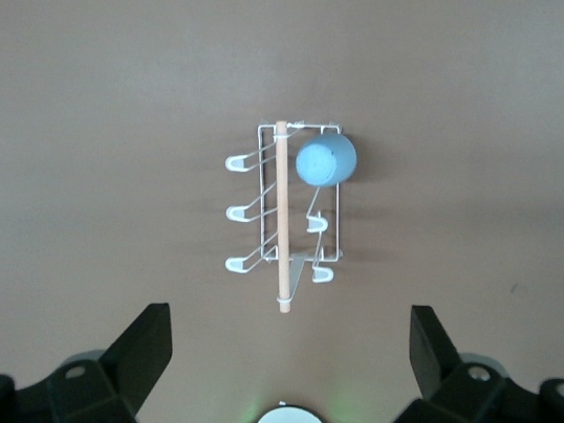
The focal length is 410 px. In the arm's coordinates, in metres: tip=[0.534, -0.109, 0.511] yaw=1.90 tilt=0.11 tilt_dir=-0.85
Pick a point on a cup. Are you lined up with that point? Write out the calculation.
Cup: pixel (326, 159)
Going straight down, the gripper lands at: (341, 172)
Gap right in the picture: about -0.013 m
Gap up in the picture: about 0.037 m
Picture right, in the arm's axes = (cos(yaw), sin(yaw)) = (cos(1.90), sin(1.90)) = (-0.323, 0.946)
Picture up, in the arm's axes = (-sin(yaw), cos(yaw)) = (-0.946, -0.323)
Move = gap right * picture right + gap up * picture up = -0.013 * (-0.323, 0.946) + 0.037 * (-0.946, -0.323) = (-0.031, -0.024) m
Target = tip + move = (0.534, -0.109) + (-0.031, -0.024) = (0.503, -0.133) m
Length of the move = sqrt((-0.031)^2 + (-0.024)^2) = 0.039 m
Lined up (within 0.02 m)? 0.039 >= 0.02, so no
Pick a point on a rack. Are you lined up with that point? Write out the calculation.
Rack: pixel (283, 213)
Going straight down, the gripper lands at: (341, 172)
Gap right in the picture: about -0.067 m
Gap up in the picture: about -0.029 m
Picture right, in the arm's axes = (cos(yaw), sin(yaw)) = (cos(1.90), sin(1.90)) = (-0.323, 0.946)
Picture up, in the arm's axes = (-sin(yaw), cos(yaw)) = (-0.946, -0.323)
Move = gap right * picture right + gap up * picture up = -0.067 * (-0.323, 0.946) + (-0.029) * (-0.946, -0.323) = (0.049, -0.054) m
Target = tip + move = (0.534, -0.109) + (0.049, -0.054) = (0.583, -0.163) m
Length of the move = sqrt(0.049^2 + (-0.054)^2) = 0.073 m
Lined up (within 0.02 m)? 0.073 >= 0.02, so no
